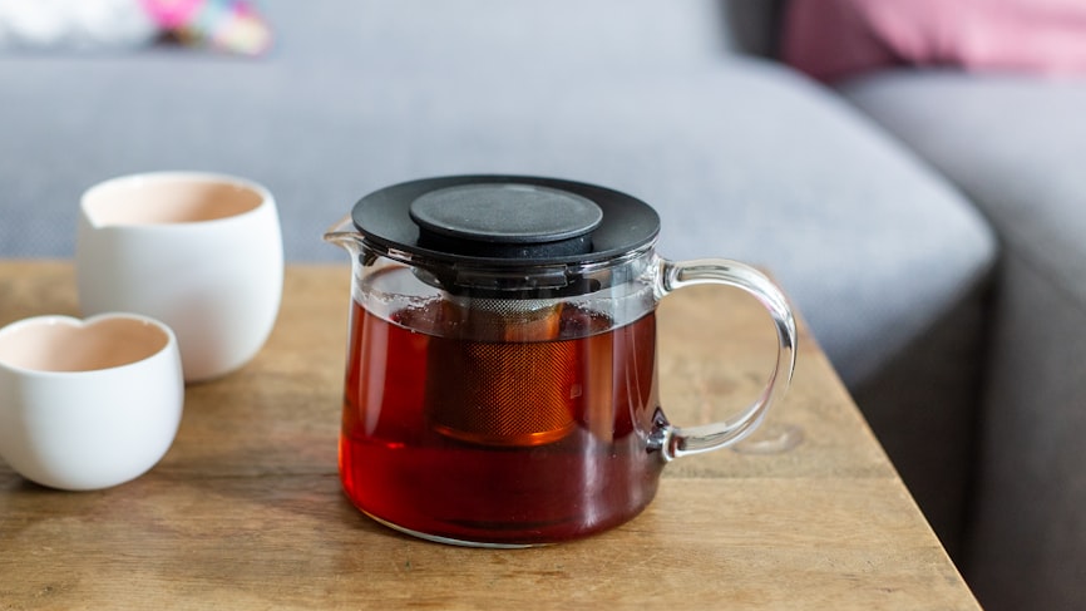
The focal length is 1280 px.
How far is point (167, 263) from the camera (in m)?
0.683
